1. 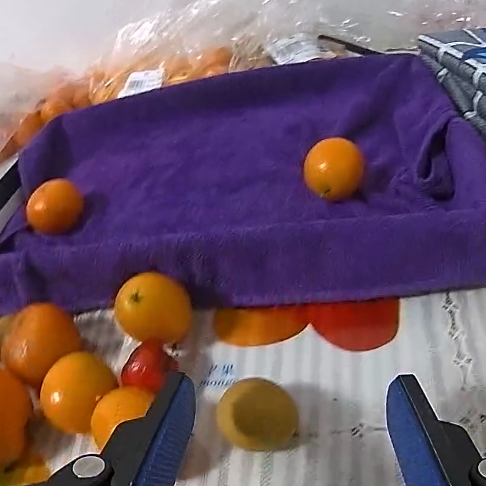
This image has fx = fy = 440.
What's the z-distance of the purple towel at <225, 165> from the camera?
285 mm
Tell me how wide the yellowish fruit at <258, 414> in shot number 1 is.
29 mm
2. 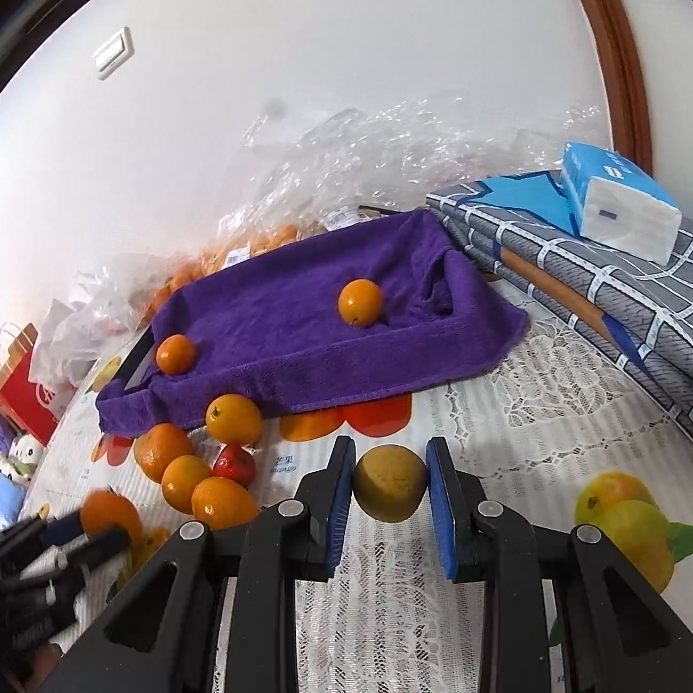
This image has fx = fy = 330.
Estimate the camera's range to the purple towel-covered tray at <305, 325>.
260 mm
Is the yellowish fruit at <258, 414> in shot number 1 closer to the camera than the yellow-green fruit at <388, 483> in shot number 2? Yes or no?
no
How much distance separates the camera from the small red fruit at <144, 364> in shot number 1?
162 mm
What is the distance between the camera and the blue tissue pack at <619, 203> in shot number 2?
181 mm
